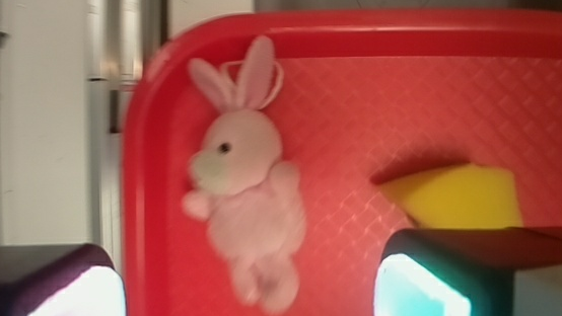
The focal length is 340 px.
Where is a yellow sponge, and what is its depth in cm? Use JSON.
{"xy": [469, 195], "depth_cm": 12.0}
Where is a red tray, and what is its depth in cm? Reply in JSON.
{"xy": [392, 93], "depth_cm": 14.8}
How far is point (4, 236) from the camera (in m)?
0.195
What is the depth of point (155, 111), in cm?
15.4
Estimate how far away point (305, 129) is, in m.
0.154
